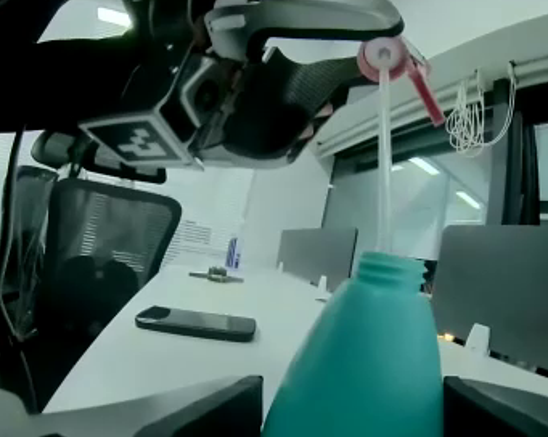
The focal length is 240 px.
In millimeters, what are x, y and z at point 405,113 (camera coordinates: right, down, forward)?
(630, -565, 1096)

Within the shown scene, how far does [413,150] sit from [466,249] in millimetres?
1241

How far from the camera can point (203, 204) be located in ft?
5.69

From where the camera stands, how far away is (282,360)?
268 mm

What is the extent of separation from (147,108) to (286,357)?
0.942 feet

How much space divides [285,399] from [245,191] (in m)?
1.76

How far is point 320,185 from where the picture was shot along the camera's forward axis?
1.94 m

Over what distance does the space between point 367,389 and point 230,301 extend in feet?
1.71

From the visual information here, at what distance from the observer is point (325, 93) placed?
0.15 metres

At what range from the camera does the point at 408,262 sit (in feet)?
0.23

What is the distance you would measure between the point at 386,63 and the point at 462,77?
1090 mm

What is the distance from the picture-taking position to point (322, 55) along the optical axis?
1.94m

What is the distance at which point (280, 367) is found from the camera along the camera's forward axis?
250mm

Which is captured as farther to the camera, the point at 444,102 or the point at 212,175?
the point at 212,175

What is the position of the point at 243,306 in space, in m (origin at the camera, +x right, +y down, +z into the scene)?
(-0.071, 0.185, 0.516)

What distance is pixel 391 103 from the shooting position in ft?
3.79

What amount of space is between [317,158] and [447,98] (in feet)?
3.71

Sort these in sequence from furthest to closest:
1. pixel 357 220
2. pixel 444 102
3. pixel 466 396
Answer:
pixel 357 220
pixel 444 102
pixel 466 396

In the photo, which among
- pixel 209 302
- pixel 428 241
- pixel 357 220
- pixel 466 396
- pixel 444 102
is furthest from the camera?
pixel 357 220

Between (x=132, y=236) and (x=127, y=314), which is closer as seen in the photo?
(x=127, y=314)

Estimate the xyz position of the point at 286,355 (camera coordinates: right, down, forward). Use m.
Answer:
(0.009, 0.173, 0.282)

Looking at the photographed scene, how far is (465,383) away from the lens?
4.9 centimetres

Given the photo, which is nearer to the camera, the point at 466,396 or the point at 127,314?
the point at 466,396
